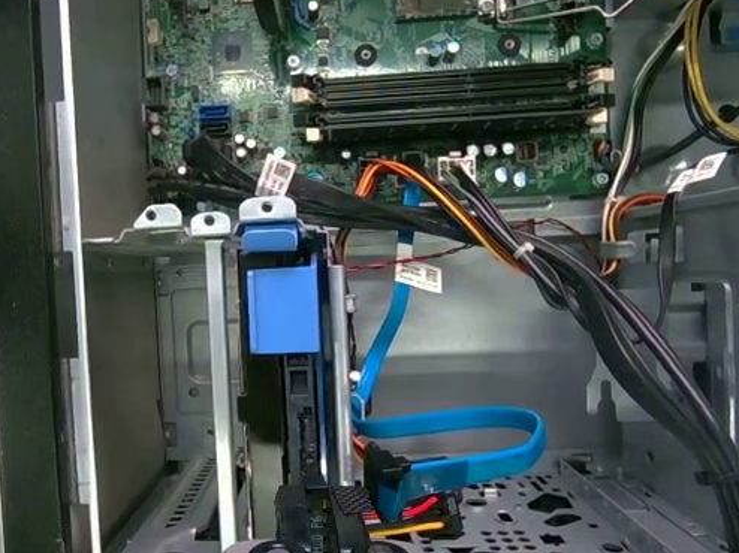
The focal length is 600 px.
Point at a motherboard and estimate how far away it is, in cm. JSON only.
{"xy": [332, 45], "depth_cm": 32.1}
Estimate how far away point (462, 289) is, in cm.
33.8
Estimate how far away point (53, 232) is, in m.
0.176
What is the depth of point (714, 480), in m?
0.201
